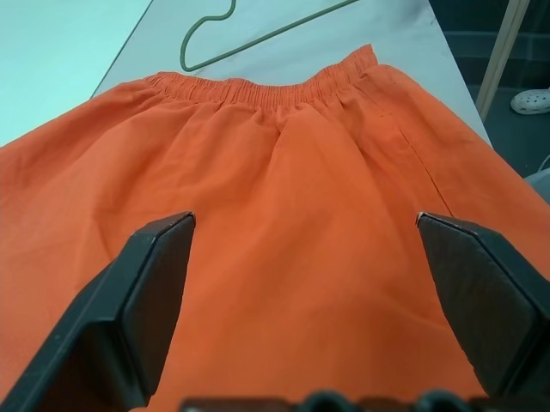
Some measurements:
Q1. Is the cloth at x=284, y=147 nearer than 300 millimeters to the camera or not? Write 1 for yes and 0 for no.
A1. 1

Q2. What's the depth to pixel x=216, y=190? Report lengths in mm. Number only.
A2. 231

Q3. Report the depth value at pixel x=264, y=177. Report lengths in mm. Number only.
A3. 238

Q4. Pixel x=284, y=119 is how far from the camera? Report lengths in mm. Number only.
A4. 275

Q5. Could you figure out which of pixel x=462, y=344 and pixel x=496, y=169 is farther away?
A5. pixel x=496, y=169

Q6. Estimate depth: pixel x=263, y=220. Report lengths in mm. Number only.
A6. 215

Q7. What is the distance between the camera and pixel x=333, y=187? Report lengths in mm. Number only.
A7. 216

